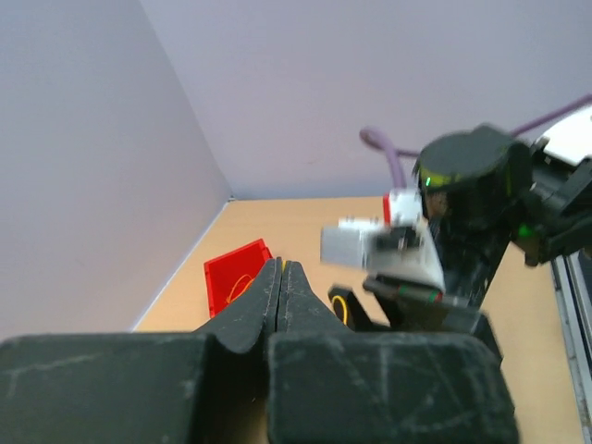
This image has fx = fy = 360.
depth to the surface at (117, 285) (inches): 26.9
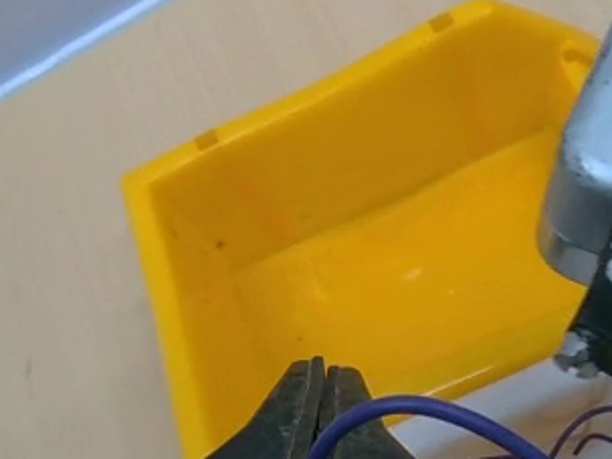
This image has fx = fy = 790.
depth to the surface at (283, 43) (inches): 15.3
